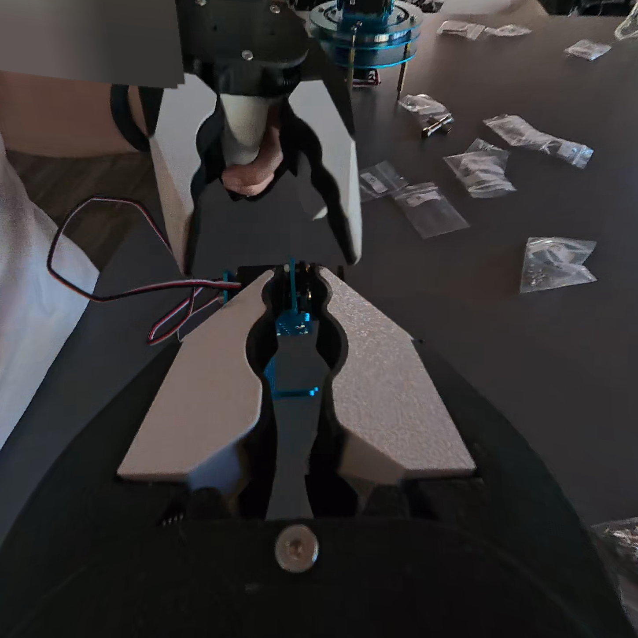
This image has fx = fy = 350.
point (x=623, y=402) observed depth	20.9 centimeters
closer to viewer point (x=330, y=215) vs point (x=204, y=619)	point (x=204, y=619)
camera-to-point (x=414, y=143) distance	35.7 centimeters
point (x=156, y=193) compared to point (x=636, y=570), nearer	point (x=636, y=570)
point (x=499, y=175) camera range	32.3 centimeters
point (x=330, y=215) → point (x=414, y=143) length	23.8 centimeters
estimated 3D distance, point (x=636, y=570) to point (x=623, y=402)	8.3 centimeters
